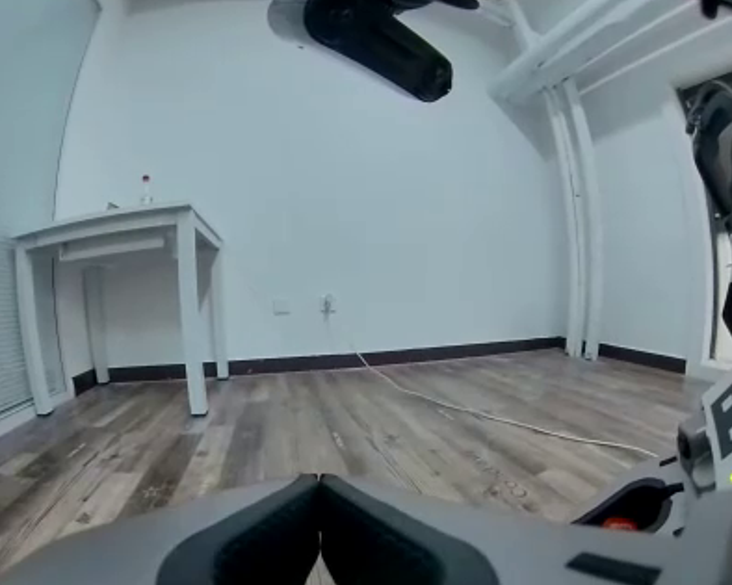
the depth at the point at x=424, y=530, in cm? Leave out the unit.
6.2
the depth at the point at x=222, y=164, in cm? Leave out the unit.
137.3
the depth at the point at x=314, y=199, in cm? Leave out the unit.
154.8
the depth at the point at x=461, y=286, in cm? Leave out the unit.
186.2
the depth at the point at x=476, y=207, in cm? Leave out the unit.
191.0
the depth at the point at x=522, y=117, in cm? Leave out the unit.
212.1
